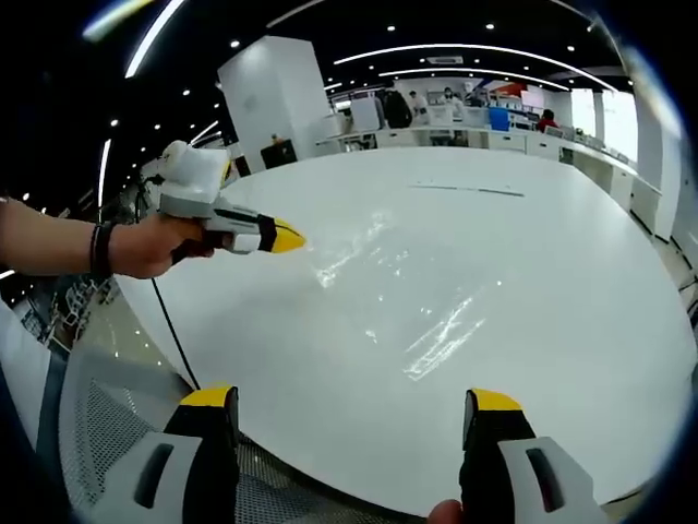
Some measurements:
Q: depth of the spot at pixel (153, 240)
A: The z-distance from the camera to the spot at pixel (153, 240) is 172 millimetres.
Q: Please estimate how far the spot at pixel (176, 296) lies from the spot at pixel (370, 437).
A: As the crow flies, the spot at pixel (176, 296) to the spot at pixel (370, 437) is 452 millimetres.
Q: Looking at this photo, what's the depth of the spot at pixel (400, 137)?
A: The range from the camera to the spot at pixel (400, 137) is 1944 millimetres.
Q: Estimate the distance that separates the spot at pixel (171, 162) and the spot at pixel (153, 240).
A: The 3D distance between the spot at pixel (171, 162) and the spot at pixel (153, 240) comes to 83 millimetres.
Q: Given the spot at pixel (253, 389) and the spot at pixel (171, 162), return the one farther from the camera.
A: Of the two, the spot at pixel (253, 389) and the spot at pixel (171, 162), the farther is the spot at pixel (253, 389).
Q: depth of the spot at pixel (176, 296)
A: Looking through the camera, the spot at pixel (176, 296) is about 380 millimetres away.
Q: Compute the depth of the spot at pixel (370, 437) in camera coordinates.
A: The distance from the camera to the spot at pixel (370, 437) is 149 millimetres.
